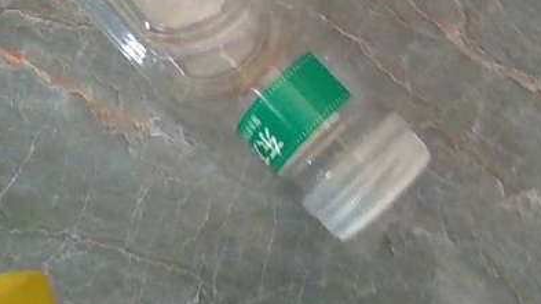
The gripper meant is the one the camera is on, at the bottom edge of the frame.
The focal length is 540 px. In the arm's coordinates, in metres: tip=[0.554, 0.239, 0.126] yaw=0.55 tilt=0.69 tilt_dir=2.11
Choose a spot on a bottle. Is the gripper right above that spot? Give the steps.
Bottle: at (182, 17)
Where the gripper would land: (308, 258)
Gap right in the image ≈ -0.039 m
Gap up in the image ≈ 0.073 m
Image right, in the arm's axes = (cos(yaw), sin(yaw)) = (cos(0.55), sin(0.55)) = (0.853, 0.523)
Image up, in the arm's axes = (-sin(yaw), cos(yaw)) = (-0.523, 0.853)
Move = gap right * image right + gap up * image up = -0.039 * (0.853, 0.523) + 0.073 * (-0.523, 0.853) = (-0.071, 0.042) m
Target = tip + move = (0.554, 0.239) + (-0.071, 0.042) = (0.483, 0.281) m
Length of the move = sqrt((-0.071)^2 + 0.042^2) = 0.082 m
Lined up (within 0.02 m)? 0.082 >= 0.02, so no
